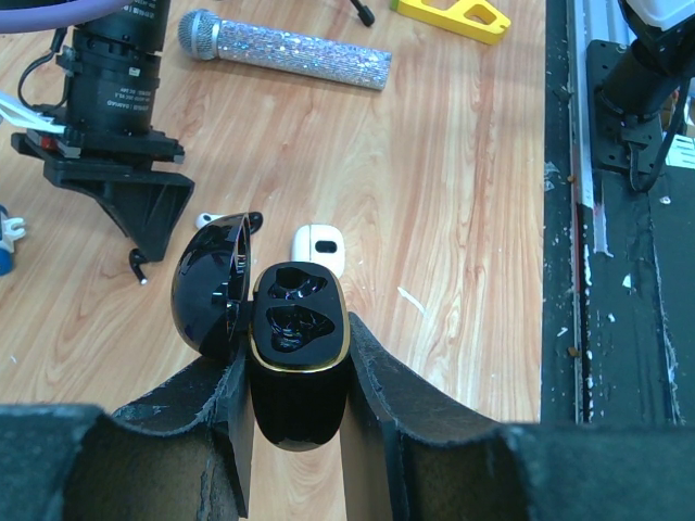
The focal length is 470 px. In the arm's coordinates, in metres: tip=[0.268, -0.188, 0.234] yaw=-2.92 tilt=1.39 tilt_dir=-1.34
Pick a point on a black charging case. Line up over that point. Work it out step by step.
Black charging case: pixel (300, 375)
Spot straight below the gripper: (300, 319)
Offset right in the image: about 0.001 m
Offset up in the image: about -0.030 m
Image right, in the arm's axes = (cos(yaw), sin(yaw)) = (cos(-2.92), sin(-2.92)) = (-0.976, -0.220)
Image up, in the arm's axes = (-sin(yaw), cos(yaw)) = (0.220, -0.976)
Move = offset right * image right + offset up * image up = 0.001 * (-0.976, -0.220) + (-0.030) * (0.220, -0.976) = (-0.008, 0.029) m
New position = tip + move = (0.268, -0.188) + (-0.008, 0.029) = (0.260, -0.159) m
Length of the move = sqrt((-0.008)^2 + 0.029^2) = 0.030 m
Lined up before moving (within 0.02 m)? 0.030 >= 0.02, so no
